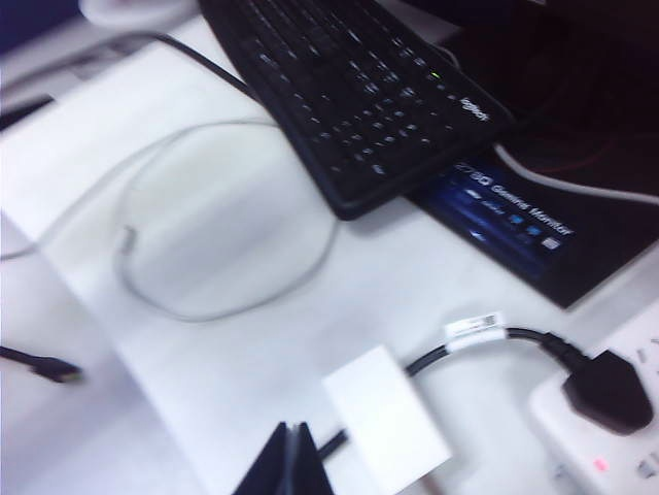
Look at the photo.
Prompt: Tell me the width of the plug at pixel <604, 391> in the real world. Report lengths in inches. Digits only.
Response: 1.3

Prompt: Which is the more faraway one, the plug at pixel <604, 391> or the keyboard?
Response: keyboard

